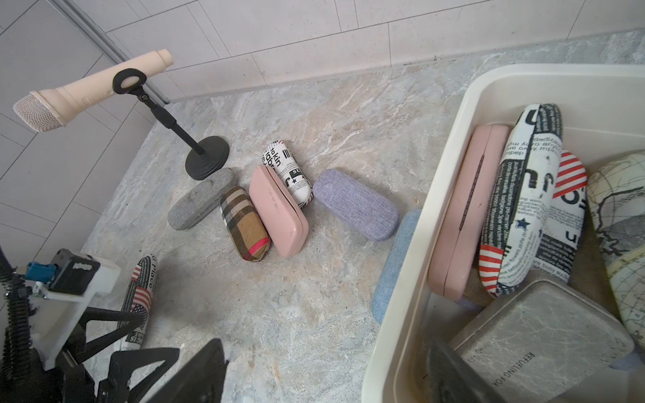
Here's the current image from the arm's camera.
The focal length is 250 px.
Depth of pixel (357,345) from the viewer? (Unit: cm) 32.9 cm.
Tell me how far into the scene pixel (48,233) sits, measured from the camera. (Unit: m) 0.616 m.
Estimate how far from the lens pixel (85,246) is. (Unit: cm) 62.5 cm.
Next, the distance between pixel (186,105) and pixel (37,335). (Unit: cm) 68.9 cm.
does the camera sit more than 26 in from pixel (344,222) No.
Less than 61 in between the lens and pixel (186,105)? Yes.
